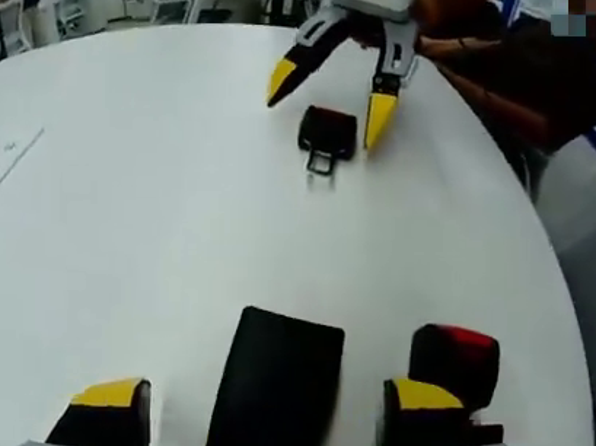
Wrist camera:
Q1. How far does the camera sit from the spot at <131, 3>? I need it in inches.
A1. 103.2 inches

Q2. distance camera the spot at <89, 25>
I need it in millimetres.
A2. 2553 millimetres

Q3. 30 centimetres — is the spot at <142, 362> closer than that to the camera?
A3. yes

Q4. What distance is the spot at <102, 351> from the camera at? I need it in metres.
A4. 0.134 metres

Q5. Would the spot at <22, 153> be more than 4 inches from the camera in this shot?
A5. yes

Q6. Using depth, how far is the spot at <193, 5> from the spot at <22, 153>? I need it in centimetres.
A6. 180.4 centimetres

